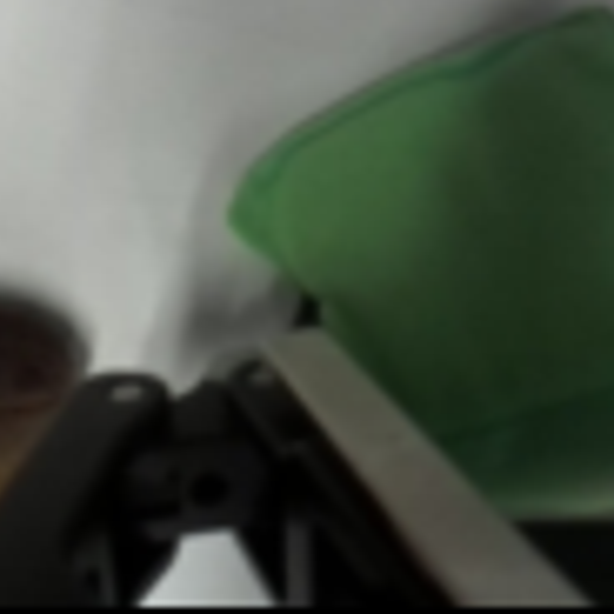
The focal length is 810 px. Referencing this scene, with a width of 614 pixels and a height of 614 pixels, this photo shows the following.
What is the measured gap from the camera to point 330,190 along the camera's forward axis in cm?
13.1

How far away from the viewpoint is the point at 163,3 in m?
0.141

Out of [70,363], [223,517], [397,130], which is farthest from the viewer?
[70,363]

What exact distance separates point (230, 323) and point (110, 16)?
63mm

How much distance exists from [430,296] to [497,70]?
38mm

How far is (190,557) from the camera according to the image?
17.7 cm

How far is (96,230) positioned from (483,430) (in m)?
0.080

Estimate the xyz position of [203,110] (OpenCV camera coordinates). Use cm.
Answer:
(-1.9, -3.7, 14.7)

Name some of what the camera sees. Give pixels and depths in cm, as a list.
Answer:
- green triangle [517, 256]: 12.5 cm

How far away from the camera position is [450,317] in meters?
0.128

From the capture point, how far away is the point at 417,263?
0.129 meters

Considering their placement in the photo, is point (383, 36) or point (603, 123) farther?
point (383, 36)

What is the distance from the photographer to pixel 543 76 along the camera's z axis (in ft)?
0.404

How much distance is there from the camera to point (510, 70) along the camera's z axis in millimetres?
124

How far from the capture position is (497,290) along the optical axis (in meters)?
0.126

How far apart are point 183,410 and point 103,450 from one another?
0.015 m

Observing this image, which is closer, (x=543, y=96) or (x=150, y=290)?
(x=543, y=96)

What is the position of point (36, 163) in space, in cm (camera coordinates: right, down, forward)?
(-5.1, -2.7, 15.0)
